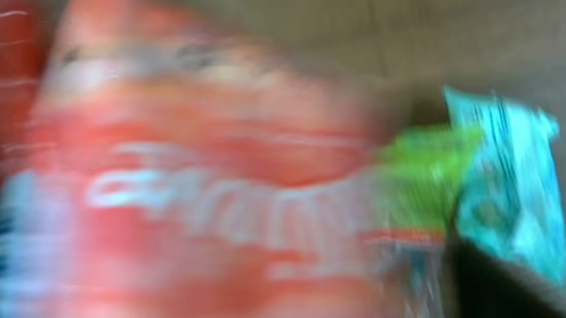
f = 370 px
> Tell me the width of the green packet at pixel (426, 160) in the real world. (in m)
about 0.052m
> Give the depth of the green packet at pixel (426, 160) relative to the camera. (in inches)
about 9.2in
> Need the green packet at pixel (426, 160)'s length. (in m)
about 0.077m
